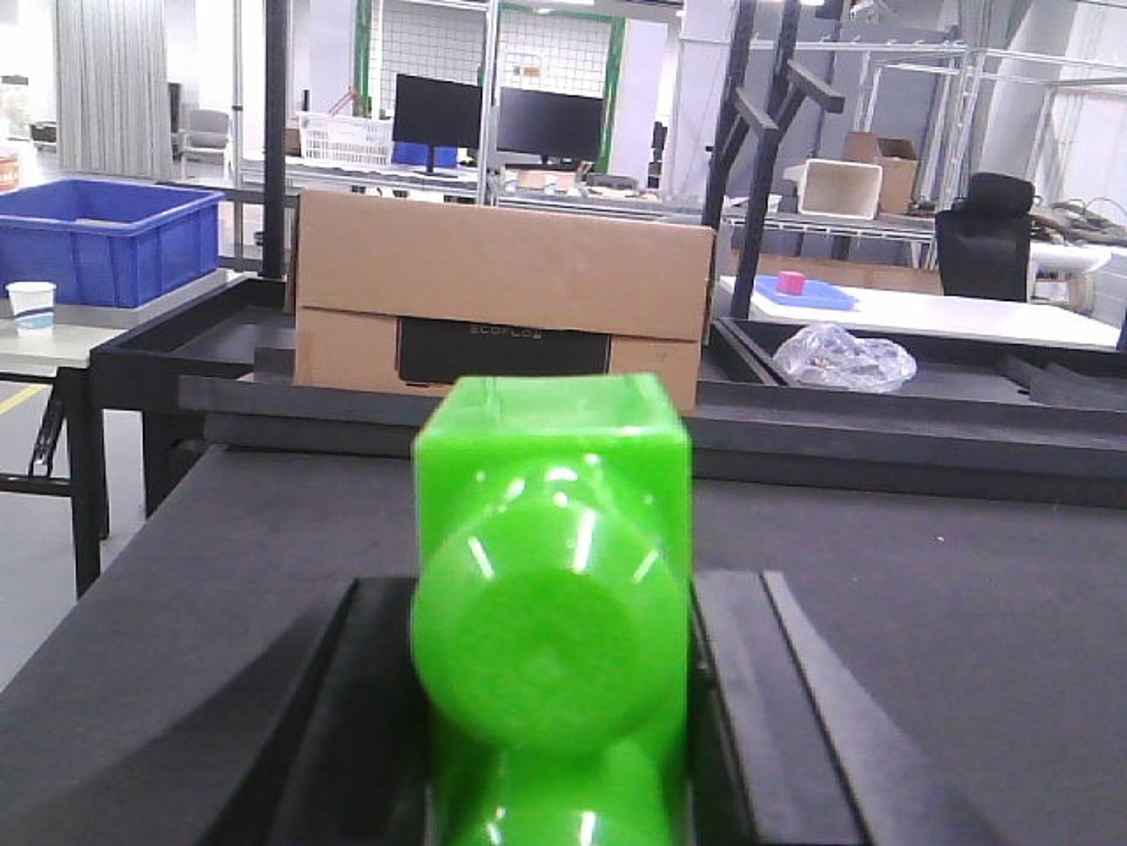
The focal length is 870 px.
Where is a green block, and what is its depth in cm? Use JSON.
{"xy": [550, 626], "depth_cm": 8.2}
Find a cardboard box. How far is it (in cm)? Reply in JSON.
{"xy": [419, 295], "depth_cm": 94.8}
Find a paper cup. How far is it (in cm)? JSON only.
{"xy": [32, 298], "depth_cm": 135.4}
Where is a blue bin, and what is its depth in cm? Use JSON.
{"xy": [118, 245], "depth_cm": 143.4}
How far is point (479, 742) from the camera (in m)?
0.09
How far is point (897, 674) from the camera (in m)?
0.69
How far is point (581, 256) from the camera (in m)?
0.95
